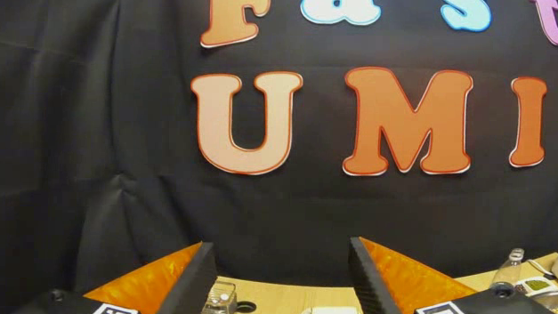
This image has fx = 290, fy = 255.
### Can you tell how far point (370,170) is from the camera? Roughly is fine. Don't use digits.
seventy-one centimetres

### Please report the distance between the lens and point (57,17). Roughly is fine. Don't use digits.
fifty-two centimetres

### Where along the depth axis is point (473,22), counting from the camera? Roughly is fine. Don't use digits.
sixty centimetres

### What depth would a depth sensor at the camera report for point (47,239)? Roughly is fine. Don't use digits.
fifty-four centimetres

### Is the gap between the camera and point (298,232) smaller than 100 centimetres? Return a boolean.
true

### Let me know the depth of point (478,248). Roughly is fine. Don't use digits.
sixty-nine centimetres

